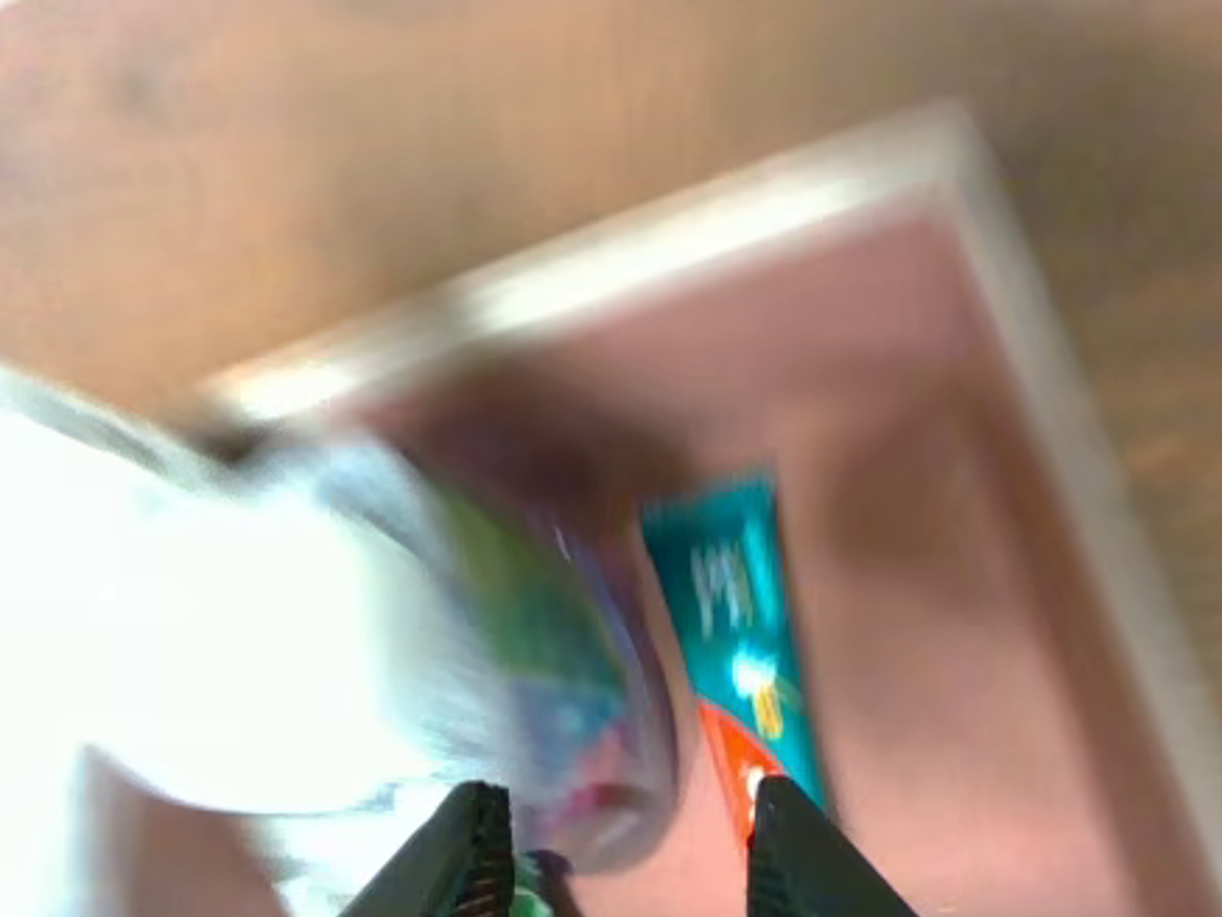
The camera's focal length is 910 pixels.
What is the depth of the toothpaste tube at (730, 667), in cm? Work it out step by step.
Real size ~ 2.6 cm
Endpoints: (692, 679), (796, 648)
Size in the image = sqrt((796 - 692)**2 + (679 - 648)**2) = 109 px
Depth = focal length * real size / size in the image = 910 * 2.6 / 109 = 21.7 cm
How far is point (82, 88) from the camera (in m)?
0.38
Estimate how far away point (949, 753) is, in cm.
19.9
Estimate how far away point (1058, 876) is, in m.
0.19
